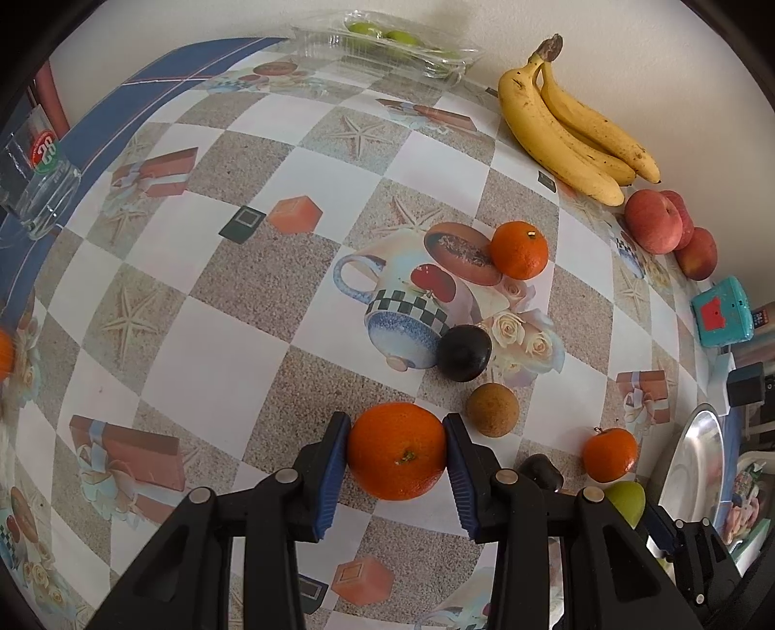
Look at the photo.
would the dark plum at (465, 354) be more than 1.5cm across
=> Yes
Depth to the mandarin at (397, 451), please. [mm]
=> 95mm
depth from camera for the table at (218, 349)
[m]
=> 0.127m
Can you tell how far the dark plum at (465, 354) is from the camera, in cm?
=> 13.0cm
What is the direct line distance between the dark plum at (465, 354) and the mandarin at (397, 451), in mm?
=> 56mm
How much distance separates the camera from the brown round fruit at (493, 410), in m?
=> 0.126m
